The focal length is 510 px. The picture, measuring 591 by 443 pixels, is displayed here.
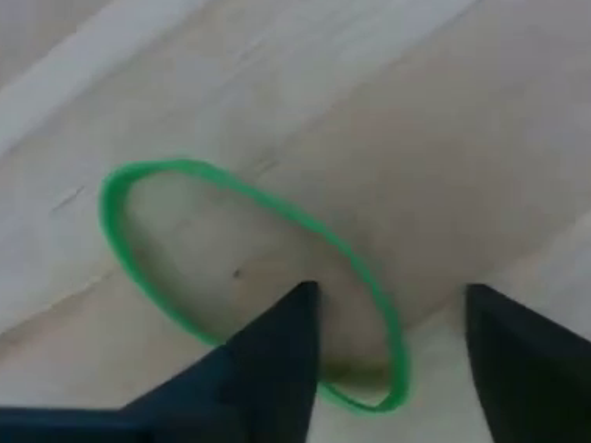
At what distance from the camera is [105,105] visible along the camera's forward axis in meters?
0.103

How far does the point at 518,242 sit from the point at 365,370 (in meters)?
0.040

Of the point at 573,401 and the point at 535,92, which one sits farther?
the point at 535,92

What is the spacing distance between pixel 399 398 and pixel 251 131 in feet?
0.201

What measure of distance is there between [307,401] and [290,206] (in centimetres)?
3.7

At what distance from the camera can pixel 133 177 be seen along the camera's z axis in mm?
103

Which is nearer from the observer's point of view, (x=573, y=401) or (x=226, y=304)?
(x=573, y=401)

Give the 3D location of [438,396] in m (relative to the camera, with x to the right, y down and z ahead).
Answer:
(0.029, 0.036, 0.101)

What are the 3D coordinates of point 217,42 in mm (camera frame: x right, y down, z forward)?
(-15, -35, 99)

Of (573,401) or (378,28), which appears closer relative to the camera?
(573,401)

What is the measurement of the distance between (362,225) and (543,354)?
4.1cm

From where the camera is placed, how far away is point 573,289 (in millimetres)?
95

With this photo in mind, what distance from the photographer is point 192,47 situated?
9.9cm

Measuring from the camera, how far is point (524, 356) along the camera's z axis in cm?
7.4

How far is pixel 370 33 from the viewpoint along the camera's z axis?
0.311 feet

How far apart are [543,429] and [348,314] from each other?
42 millimetres

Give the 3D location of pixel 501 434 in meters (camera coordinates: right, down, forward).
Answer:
(0.035, 0.037, 0.084)

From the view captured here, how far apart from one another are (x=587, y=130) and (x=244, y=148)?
66 millimetres

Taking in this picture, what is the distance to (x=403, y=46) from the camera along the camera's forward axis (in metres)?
0.094

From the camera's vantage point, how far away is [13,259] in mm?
108

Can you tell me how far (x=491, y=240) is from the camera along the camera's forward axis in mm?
96
